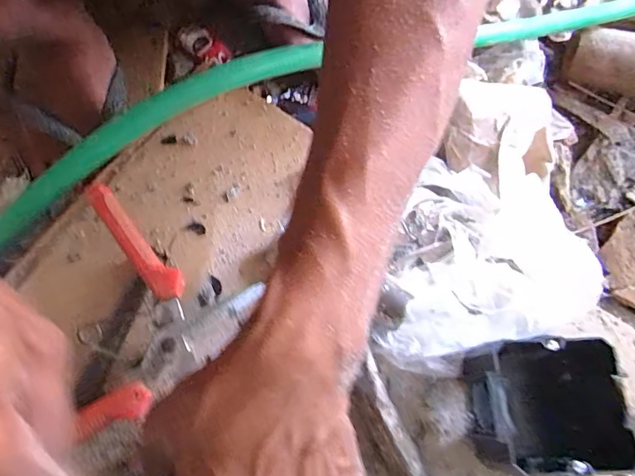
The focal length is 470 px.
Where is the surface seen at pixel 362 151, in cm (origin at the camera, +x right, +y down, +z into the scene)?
(1.7, -3.3, 17.8)

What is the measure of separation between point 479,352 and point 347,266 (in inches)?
5.46

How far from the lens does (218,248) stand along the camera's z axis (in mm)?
302

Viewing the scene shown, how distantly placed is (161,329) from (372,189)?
0.15m

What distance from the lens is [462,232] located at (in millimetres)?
317

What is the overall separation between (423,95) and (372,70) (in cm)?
2.2

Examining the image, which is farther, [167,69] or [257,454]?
[167,69]

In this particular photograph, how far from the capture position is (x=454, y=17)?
18.3cm

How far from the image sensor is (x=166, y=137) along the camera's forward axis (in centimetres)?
32.7

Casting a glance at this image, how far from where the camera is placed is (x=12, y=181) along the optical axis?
0.46 m

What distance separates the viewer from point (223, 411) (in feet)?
0.57

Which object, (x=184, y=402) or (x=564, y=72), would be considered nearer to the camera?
(x=184, y=402)

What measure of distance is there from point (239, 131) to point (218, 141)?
0.056ft

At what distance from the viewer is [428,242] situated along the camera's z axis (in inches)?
12.38

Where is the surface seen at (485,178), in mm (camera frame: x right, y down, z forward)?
(122, -43, 347)

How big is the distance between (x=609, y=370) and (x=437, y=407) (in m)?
0.09

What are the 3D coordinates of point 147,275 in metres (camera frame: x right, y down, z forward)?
(-0.098, 0.021, 0.266)

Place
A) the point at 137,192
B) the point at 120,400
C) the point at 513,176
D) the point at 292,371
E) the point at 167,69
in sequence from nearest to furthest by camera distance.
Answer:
1. the point at 292,371
2. the point at 120,400
3. the point at 137,192
4. the point at 513,176
5. the point at 167,69

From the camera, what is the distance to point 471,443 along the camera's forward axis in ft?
0.89

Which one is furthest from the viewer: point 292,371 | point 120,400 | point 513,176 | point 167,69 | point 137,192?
point 167,69

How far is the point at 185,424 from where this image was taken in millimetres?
180

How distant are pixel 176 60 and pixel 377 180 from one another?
0.40 m

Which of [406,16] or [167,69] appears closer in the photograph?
[406,16]
